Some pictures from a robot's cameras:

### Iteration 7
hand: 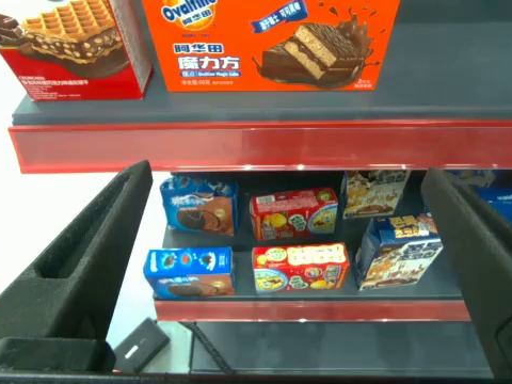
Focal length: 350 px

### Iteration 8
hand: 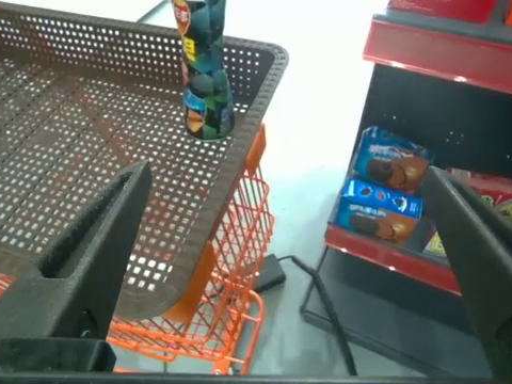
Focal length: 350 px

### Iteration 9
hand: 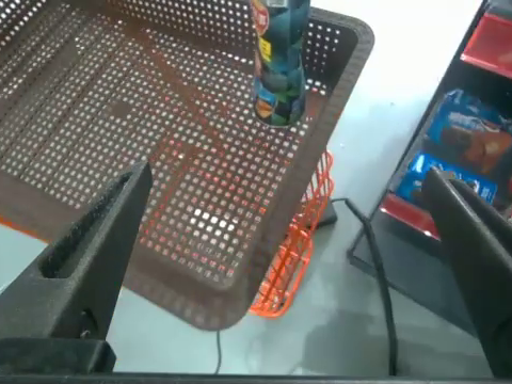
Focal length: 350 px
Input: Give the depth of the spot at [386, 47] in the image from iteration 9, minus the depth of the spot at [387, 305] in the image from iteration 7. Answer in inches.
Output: 32.1
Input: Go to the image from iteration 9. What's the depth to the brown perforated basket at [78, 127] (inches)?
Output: 17.7
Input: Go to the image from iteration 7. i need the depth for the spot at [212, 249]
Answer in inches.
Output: 22.2
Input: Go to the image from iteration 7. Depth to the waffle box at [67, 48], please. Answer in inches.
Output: 10.1
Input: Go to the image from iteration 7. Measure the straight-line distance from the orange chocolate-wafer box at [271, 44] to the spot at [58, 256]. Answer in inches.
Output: 8.6
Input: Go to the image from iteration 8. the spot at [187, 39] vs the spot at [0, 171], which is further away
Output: spot at [0, 171]
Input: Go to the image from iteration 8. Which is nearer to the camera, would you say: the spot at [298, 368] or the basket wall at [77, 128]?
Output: basket wall at [77, 128]
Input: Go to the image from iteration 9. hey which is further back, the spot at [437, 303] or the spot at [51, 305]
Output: spot at [437, 303]
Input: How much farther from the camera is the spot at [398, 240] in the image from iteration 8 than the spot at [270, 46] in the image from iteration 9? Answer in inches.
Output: 13.8
